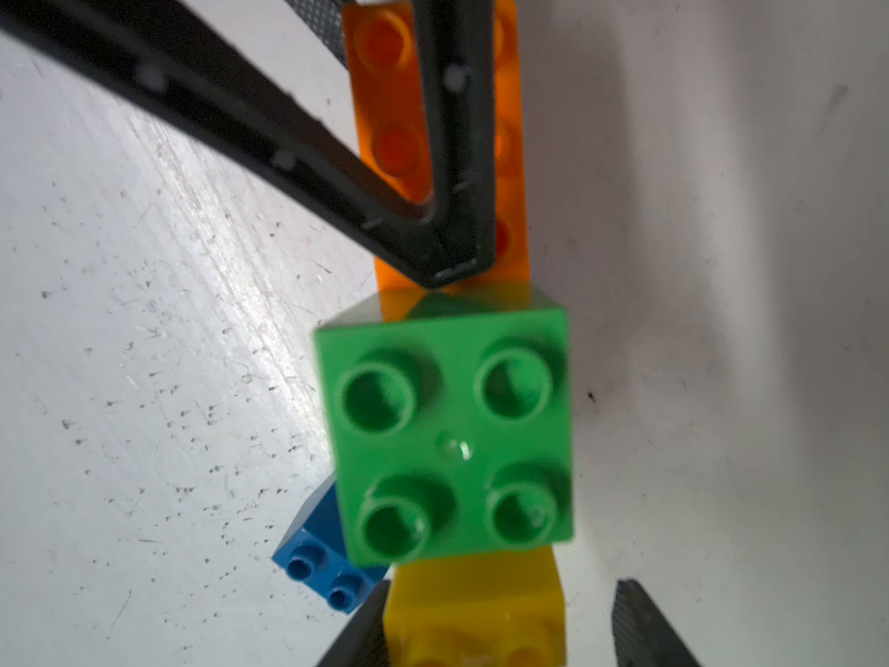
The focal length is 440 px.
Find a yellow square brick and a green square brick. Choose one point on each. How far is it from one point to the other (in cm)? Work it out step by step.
Yellow square brick: at (474, 610), depth: about 7.5 cm
Green square brick: at (444, 386), depth: about 6.6 cm
Offset across the image: about 3.7 cm
Depth offset = 7.5 - 6.6 = 0.9 cm
Total distance = sqrt(offset across the image^2 + depth offset^2) = sqrt(3.7^2 + 0.9^2) = 3.8 cm
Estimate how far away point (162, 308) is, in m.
0.14
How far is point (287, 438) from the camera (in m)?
0.16
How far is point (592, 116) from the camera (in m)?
0.14
